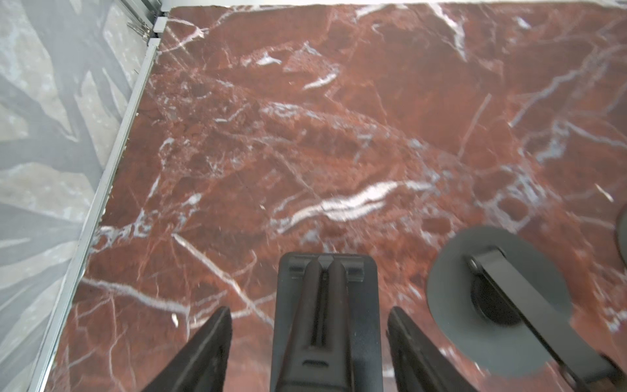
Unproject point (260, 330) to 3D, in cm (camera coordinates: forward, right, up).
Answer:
(16.2, -3.8, -9.4)

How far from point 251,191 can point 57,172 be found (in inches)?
8.79

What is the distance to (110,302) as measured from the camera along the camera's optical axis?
0.18m

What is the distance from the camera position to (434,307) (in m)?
0.15

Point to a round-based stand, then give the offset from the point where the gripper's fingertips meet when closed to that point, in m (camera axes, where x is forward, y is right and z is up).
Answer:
[451,305], offset (0.052, 0.093, -0.019)

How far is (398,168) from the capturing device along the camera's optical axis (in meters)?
0.17

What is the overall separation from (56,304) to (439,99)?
430 millimetres

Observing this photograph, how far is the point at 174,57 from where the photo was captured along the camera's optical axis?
23.1cm

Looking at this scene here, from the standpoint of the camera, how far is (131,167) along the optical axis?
0.21m

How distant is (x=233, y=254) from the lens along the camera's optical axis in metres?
0.18

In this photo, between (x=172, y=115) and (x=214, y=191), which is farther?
(x=172, y=115)

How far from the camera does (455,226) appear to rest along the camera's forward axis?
6.26 inches

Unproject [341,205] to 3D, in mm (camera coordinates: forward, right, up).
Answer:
(174, 23, -8)

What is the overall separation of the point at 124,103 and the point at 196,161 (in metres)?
0.18

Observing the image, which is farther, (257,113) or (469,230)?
(257,113)

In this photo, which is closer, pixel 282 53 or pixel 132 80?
pixel 282 53

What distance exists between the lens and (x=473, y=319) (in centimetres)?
14.3

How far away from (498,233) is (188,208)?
0.24 metres
